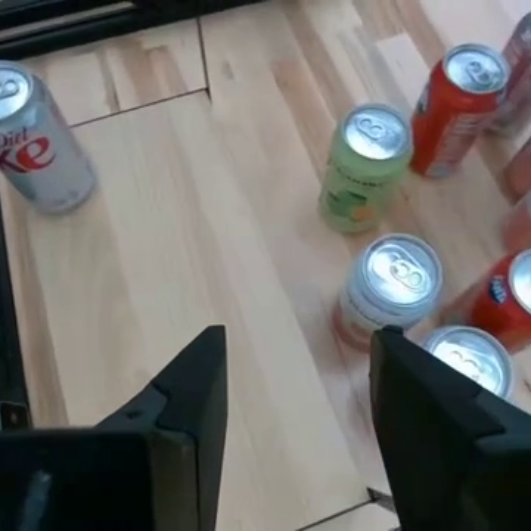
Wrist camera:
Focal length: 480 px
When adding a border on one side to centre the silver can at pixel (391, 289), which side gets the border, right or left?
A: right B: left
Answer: A
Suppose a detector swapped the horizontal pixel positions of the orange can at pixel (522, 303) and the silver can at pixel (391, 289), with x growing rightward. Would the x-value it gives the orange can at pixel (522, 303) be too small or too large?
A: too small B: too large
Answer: A
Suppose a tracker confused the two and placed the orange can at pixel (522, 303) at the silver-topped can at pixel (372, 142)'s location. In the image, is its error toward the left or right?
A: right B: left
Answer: B
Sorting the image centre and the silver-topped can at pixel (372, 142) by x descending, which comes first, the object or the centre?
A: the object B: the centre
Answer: A
